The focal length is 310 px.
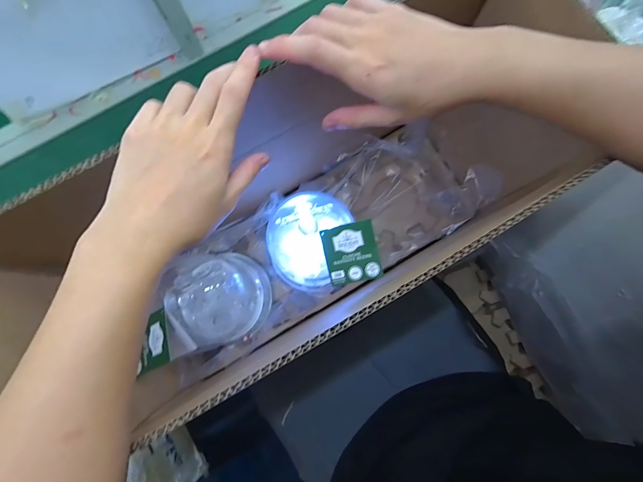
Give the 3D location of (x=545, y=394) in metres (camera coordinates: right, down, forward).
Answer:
(0.565, 0.388, 0.781)

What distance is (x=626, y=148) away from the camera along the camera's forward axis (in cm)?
22.2

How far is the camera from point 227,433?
3.654ft

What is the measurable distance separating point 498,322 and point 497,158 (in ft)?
1.856

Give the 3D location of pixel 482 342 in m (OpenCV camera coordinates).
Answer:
(0.276, 0.174, 0.532)

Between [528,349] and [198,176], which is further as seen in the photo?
[528,349]

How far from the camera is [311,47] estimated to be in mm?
223

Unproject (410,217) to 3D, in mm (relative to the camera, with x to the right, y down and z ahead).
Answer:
(163, -42, 569)

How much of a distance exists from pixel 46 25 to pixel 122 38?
119mm

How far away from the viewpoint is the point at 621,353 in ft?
2.021

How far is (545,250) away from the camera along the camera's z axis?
68.3cm

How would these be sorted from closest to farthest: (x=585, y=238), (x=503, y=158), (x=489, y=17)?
(x=489, y=17), (x=503, y=158), (x=585, y=238)

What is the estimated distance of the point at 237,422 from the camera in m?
1.140

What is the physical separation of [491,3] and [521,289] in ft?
2.091

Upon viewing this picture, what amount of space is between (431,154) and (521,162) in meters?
0.168

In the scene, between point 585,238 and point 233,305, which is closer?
point 233,305

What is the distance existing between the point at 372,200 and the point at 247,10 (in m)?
0.541

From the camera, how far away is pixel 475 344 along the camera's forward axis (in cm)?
53.2

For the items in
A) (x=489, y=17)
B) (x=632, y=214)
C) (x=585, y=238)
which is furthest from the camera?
(x=585, y=238)

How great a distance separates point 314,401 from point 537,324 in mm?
572

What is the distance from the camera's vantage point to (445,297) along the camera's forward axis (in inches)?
24.63

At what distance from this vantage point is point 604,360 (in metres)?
0.647

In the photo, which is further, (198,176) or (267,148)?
(267,148)
